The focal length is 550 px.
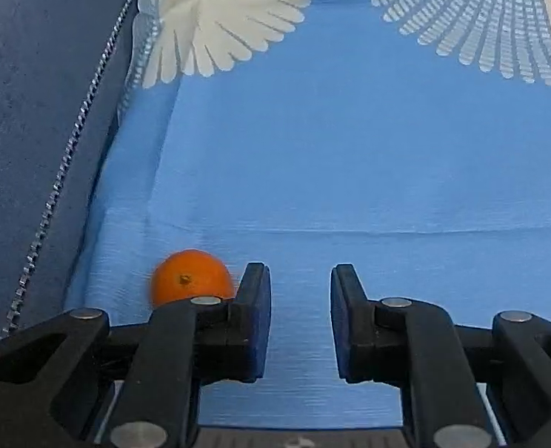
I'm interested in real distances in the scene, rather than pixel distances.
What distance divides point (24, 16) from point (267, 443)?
0.24 metres

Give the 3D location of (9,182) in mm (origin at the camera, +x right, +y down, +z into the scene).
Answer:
(-120, -15, 228)

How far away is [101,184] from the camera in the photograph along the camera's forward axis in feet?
1.04

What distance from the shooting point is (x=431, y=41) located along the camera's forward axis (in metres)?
0.37

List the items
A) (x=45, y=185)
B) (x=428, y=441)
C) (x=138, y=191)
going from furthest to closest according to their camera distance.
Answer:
(x=138, y=191), (x=45, y=185), (x=428, y=441)

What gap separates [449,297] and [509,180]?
0.09m

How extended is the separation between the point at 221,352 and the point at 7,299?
162mm

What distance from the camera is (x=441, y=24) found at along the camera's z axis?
0.37 meters

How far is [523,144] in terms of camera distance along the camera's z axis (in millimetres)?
311

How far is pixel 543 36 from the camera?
357mm

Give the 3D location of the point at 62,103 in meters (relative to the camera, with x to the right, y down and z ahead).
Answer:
(-0.116, -0.062, 0.277)

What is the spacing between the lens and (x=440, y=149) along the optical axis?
31.6 centimetres

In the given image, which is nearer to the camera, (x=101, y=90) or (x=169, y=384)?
(x=169, y=384)

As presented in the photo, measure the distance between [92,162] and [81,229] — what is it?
43mm

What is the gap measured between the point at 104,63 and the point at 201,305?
26.5 centimetres

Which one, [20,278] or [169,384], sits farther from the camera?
[20,278]

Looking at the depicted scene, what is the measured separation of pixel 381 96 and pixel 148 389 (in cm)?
30.2

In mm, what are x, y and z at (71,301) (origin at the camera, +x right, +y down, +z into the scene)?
(-105, 42, 271)

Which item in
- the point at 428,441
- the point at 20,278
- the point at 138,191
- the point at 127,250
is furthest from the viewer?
the point at 138,191

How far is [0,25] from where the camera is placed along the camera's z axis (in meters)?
0.22

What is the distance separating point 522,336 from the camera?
0.09 m

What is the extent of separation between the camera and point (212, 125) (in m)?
0.34

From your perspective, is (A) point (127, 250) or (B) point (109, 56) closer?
(A) point (127, 250)
